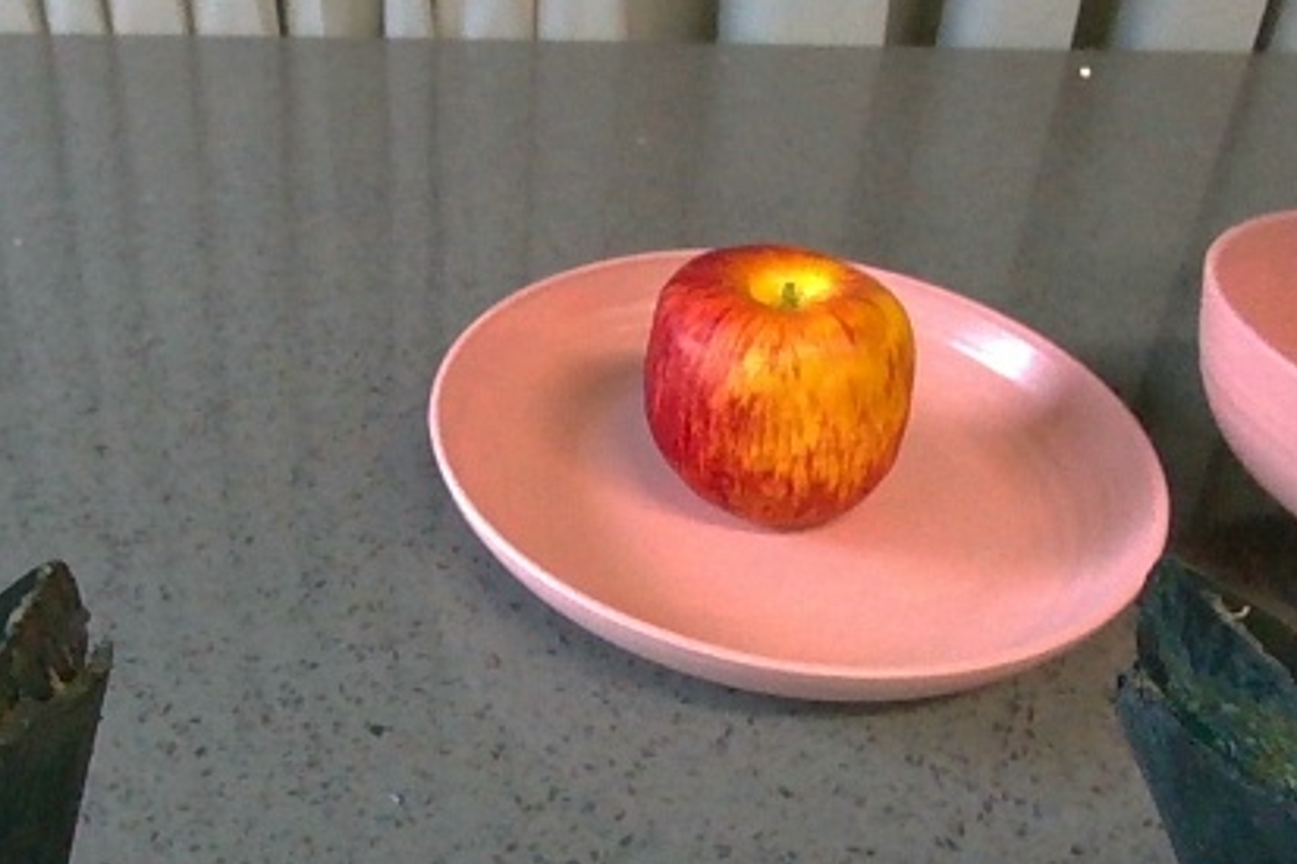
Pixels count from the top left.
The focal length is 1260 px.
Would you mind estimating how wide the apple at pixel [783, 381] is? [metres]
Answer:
0.07 m.
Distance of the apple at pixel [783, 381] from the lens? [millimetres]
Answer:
304 mm.
